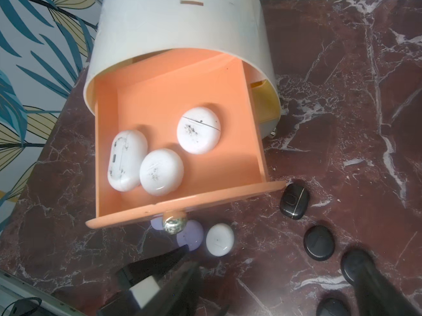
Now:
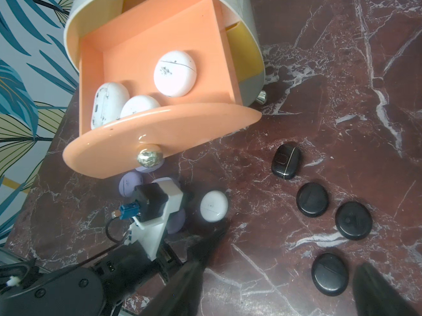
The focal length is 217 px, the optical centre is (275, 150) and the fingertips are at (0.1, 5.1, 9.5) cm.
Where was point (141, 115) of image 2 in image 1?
[176, 199]
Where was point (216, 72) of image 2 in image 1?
[242, 133]
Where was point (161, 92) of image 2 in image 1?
[184, 148]
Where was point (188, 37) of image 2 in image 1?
[213, 91]
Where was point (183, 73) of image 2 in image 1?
[208, 134]
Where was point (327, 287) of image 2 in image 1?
out of view
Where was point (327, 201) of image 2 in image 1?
[333, 245]
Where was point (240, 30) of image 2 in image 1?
[264, 86]
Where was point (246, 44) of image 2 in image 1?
[268, 97]
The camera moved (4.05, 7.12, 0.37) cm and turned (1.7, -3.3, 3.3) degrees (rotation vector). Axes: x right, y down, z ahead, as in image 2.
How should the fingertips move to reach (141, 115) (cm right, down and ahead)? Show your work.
In image 1: (176, 199)
Lens distortion: small
With the camera's turn undone = (176, 199) rotated by (-1.7, 3.3, -3.3) degrees = (193, 210)
Parallax in y = 210 - 115 = 95 px
Pixels from centre = 210 - 150 = 60 px
Depth = (focal length × move down - pixels from centre × move ahead) / parallax = (217 × 7.12 - 60 × 0.37) / 95 = (1545.04 - 22.2) / 95 = 1522.84 / 95 = 16.0 cm
Right of the camera ≈ -9.8 cm
Down from the camera ≈ -2.4 cm
From the fingertips = (right, down, depth) - fingertips = (-9.8, -2.4, 16.0) - (0.1, 5.1, 9.5) = (-9.9, -7.5, 6.5) cm
Is that point where the fingertips would close? no
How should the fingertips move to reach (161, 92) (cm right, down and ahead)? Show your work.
In image 1: (184, 148)
Lens distortion: small
With the camera's turn undone = (184, 148) rotated by (-1.7, 3.3, -3.3) degrees = (199, 159)
Parallax in y = 159 - 92 = 67 px
Pixels from centre = 159 - 150 = 9 px
Depth = (focal length × move down - pixels from centre × move ahead) / parallax = (217 × 7.12 - 9 × 0.37) / 67 = (1545.04 - 3.33) / 67 = 1541.71 / 67 = 23.0 cm
Right of the camera ≈ -12.0 cm
Down from the camera ≈ -5.7 cm
From the fingertips = (right, down, depth) - fingertips = (-12.0, -5.7, 23.0) - (0.1, 5.1, 9.5) = (-12.1, -10.8, 13.5) cm
Is that point where the fingertips would close? no
